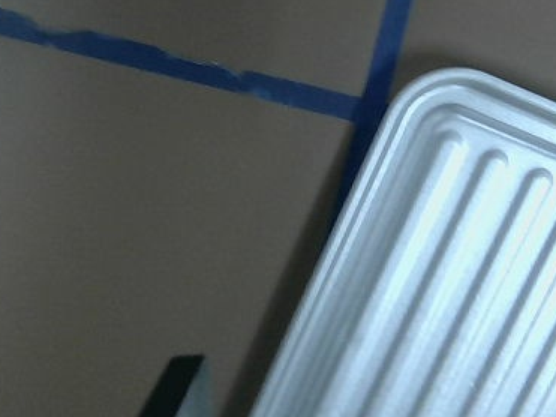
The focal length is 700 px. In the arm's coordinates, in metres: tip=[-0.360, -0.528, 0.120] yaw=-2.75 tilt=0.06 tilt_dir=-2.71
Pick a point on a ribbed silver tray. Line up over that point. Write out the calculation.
Ribbed silver tray: at (519, 243)
Where the gripper would land: (376, 228)
Error right in the picture ≈ 0.058 m
Error up in the picture ≈ -0.009 m
Picture right, in the arm's axes = (cos(yaw), sin(yaw)) = (cos(-2.75), sin(-2.75)) = (-0.924, -0.382)
Picture up, in the arm's axes = (-sin(yaw), cos(yaw)) = (0.382, -0.924)
Move = error right × picture right + error up × picture up = 0.058 × (-0.924, -0.382) + (-0.009) × (0.382, -0.924) = (-0.057, -0.014) m
Goal = tip + move = (-0.360, -0.528) + (-0.057, -0.014) = (-0.417, -0.542) m
Length of the move = √((-0.057)² + (-0.014)²) = 0.059 m
Lined up already (within 0.02 m)? 0.059 ≥ 0.02, so no
